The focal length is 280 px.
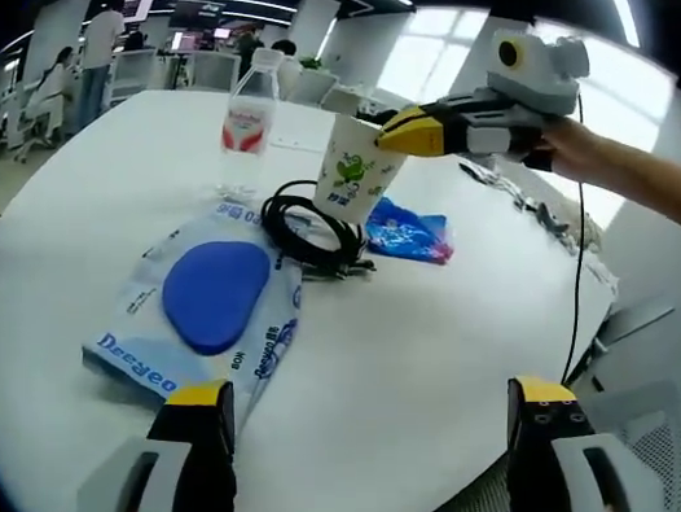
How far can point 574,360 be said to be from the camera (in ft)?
0.92

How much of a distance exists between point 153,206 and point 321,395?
0.848 ft

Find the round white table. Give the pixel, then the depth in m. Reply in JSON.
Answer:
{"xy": [414, 350], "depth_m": 0.219}

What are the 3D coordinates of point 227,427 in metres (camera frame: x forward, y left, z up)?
(0.083, 0.045, -0.064)

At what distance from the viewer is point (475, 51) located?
2.28 meters

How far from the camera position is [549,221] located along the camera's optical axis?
3.094 feet

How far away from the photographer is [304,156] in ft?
1.63

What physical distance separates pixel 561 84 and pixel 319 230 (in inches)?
11.19

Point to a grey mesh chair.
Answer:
(653, 447)

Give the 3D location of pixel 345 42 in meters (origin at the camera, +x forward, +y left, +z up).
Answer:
(4.629, 0.017, 4.650)

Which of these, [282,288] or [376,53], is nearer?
[282,288]

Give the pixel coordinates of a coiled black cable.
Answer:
[310,228]

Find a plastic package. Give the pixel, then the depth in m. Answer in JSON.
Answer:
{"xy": [214, 296], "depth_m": 0.182}

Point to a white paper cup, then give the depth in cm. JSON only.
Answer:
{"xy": [352, 178], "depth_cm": 21.5}

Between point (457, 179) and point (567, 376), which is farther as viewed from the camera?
point (457, 179)

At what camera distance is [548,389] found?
7.9 centimetres

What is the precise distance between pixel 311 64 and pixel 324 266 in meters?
3.74

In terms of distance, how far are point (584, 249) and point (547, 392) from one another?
1.57 m

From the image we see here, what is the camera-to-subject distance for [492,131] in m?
0.16

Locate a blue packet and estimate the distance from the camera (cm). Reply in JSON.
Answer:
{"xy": [412, 232], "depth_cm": 35.0}

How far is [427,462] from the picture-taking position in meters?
0.14

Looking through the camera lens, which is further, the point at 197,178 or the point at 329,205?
the point at 197,178

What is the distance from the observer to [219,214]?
0.25m
